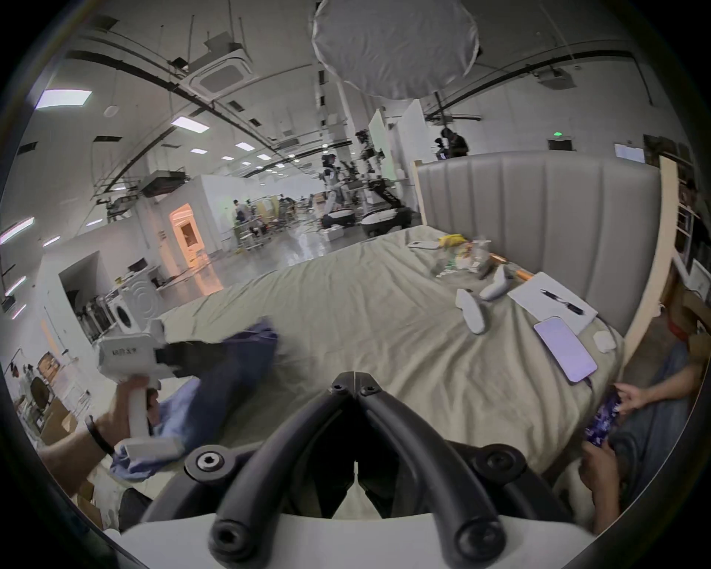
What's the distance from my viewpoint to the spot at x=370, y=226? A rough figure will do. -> 2.7 m.
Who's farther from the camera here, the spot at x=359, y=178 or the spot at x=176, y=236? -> The spot at x=176, y=236.
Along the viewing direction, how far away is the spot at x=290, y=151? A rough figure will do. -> 6.4 m.
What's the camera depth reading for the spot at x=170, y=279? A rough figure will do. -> 5.3 m.
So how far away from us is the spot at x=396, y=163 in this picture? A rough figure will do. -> 3.5 m.
